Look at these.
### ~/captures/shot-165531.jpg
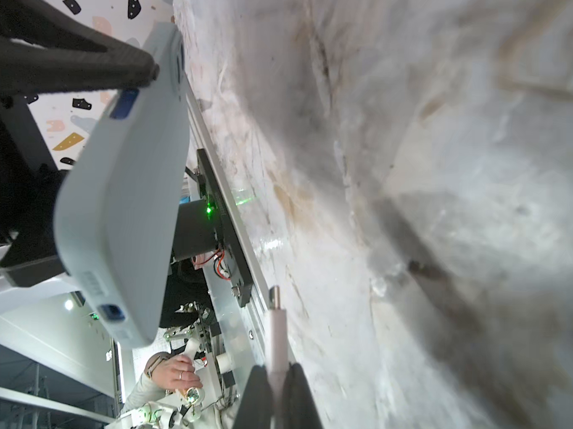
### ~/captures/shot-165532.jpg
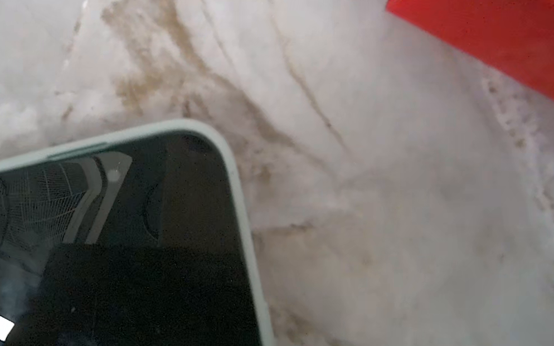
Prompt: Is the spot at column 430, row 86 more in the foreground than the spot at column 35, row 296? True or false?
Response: false

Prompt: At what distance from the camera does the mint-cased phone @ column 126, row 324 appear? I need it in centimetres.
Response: 9.1 cm

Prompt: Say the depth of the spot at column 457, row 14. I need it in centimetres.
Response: 9.8 cm

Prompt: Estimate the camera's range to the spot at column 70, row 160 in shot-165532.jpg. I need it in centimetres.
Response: 8.3 cm

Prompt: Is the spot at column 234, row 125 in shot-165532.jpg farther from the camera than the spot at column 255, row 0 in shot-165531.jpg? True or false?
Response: false

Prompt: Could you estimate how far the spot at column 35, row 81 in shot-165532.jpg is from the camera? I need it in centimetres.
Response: 8.7 cm

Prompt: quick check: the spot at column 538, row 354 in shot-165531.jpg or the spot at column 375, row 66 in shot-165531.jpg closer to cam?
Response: the spot at column 538, row 354 in shot-165531.jpg

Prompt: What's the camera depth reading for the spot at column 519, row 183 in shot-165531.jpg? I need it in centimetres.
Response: 5.7 cm

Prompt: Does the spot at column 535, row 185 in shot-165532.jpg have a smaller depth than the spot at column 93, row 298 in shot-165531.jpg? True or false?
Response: false

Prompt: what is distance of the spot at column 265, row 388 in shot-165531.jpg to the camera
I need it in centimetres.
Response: 7.9 cm

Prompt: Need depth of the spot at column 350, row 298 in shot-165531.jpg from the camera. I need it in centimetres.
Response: 12.3 cm

